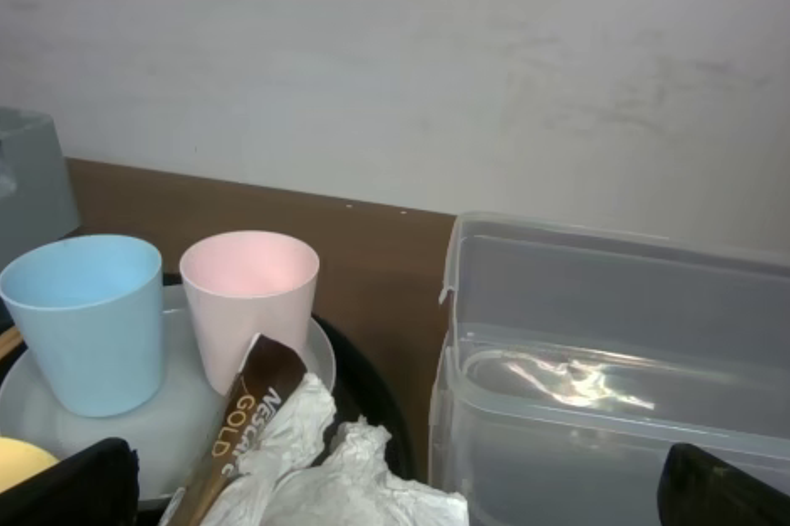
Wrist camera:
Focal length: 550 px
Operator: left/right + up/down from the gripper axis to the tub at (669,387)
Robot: Right 19.4 cm, down 16.7 cm.
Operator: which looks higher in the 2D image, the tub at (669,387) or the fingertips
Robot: The tub at (669,387).
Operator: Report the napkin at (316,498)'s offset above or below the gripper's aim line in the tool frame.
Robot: Down 10.9 cm.
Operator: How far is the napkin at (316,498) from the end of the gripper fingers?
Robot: About 14.7 cm.
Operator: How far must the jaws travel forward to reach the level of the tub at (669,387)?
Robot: About 24.7 cm.
